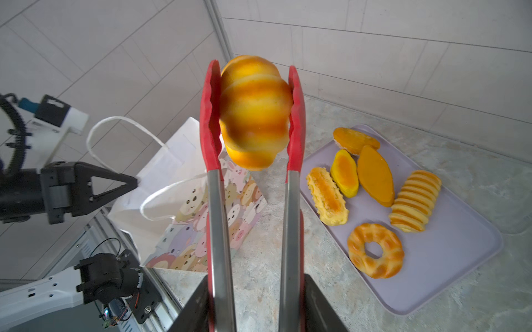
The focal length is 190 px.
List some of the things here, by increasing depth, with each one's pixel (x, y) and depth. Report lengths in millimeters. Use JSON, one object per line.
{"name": "oval yellow bread", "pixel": [256, 104], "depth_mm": 116}
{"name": "purple tray", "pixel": [456, 240], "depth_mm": 382}
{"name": "oval yellow bread", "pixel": [415, 202], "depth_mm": 396}
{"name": "oval yellow bread", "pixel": [375, 175], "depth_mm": 436}
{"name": "oval yellow bread", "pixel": [329, 203], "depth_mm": 437}
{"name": "oval yellow bread", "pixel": [343, 170], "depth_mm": 467}
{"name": "oval yellow bread", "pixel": [353, 141], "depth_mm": 481}

